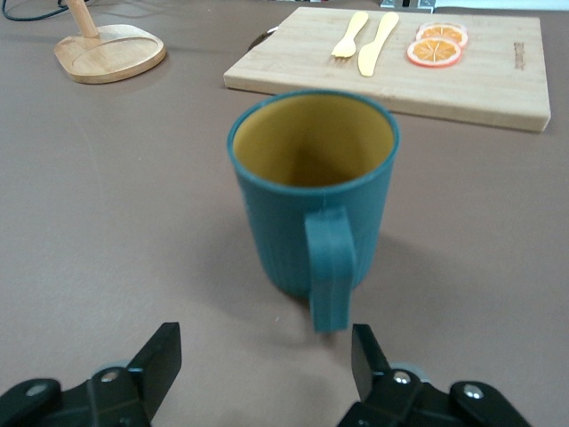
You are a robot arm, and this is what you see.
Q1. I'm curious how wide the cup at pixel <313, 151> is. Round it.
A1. 3 in

